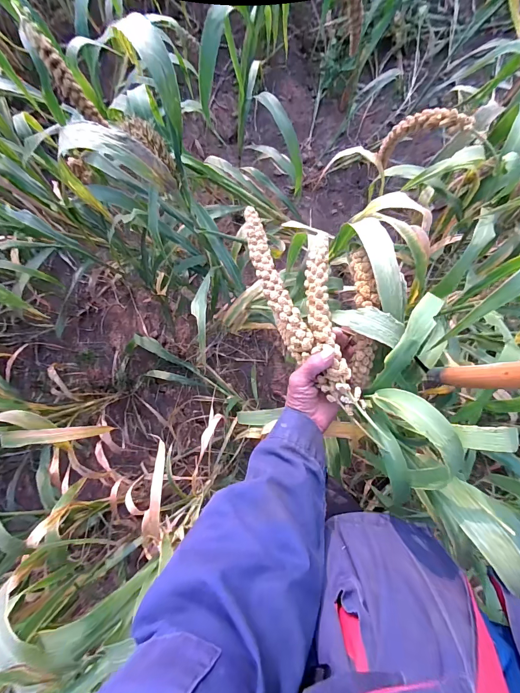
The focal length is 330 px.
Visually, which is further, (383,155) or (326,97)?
(326,97)

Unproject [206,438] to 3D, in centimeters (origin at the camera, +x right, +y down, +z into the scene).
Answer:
(-11.6, 20.3, 72.9)

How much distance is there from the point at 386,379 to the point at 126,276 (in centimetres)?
107.9

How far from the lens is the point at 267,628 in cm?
25.6

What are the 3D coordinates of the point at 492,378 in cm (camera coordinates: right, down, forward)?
(21.5, 3.0, 30.3)

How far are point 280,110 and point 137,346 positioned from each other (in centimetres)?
84.7

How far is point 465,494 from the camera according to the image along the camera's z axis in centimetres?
36.4

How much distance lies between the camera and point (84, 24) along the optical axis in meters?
0.636

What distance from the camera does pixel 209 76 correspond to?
1.933 feet

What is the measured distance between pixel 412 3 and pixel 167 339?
4.929 ft

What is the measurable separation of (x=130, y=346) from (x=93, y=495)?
1.810ft

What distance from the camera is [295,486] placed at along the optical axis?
35.0cm

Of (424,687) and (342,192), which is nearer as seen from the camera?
(424,687)

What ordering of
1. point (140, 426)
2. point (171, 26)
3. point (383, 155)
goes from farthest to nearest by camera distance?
point (140, 426) → point (171, 26) → point (383, 155)

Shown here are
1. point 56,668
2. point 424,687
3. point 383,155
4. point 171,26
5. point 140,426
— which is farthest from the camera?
point 140,426

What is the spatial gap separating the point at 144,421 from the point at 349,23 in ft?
5.123

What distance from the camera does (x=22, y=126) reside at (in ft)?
2.354

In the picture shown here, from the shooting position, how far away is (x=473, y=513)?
1.147 feet

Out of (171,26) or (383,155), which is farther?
(171,26)

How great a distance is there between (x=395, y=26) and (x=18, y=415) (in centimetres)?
172.3

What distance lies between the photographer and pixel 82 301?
4.136ft

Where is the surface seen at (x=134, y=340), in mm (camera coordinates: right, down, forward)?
(-437, -17, 1176)

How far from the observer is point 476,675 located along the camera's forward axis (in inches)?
9.95
